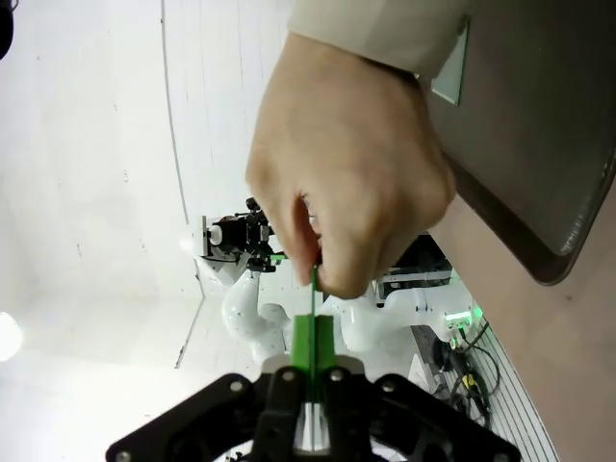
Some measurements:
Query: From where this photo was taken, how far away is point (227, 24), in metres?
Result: 2.51 m
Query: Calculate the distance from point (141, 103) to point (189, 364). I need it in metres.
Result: 2.54 m
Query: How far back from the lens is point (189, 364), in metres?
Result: 3.08 m
